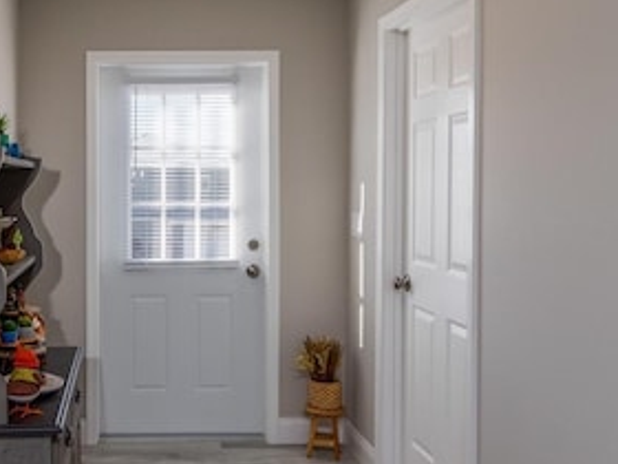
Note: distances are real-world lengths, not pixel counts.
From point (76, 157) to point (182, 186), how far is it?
61 centimetres

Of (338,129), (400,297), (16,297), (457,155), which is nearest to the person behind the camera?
(16,297)

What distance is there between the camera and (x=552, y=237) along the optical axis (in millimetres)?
2933

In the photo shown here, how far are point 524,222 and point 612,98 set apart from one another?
65 cm

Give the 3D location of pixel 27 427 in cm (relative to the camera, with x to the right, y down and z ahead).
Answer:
(-65, 45, 254)

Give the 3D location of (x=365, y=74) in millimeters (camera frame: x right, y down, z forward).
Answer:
(263, -739, 5378)

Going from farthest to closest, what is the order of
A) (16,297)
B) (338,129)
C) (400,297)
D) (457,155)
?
1. (338,129)
2. (400,297)
3. (457,155)
4. (16,297)

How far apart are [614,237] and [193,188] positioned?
3767 millimetres

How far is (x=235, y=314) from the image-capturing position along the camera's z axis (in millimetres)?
6056

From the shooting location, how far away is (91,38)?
5.74 m

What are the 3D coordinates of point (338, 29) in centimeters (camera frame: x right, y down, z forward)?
(15, -103, 584)

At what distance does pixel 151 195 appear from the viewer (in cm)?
604

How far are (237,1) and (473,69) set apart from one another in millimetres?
2413

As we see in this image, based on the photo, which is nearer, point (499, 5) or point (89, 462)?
point (499, 5)

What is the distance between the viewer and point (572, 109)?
2.82 meters

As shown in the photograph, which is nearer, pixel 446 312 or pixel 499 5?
pixel 499 5

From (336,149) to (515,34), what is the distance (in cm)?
259

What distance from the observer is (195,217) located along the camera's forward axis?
19.9ft

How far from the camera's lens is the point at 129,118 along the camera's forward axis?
6016 millimetres

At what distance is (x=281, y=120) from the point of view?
5817 millimetres

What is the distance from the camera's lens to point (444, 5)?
4233 millimetres

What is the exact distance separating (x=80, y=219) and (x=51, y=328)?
58cm
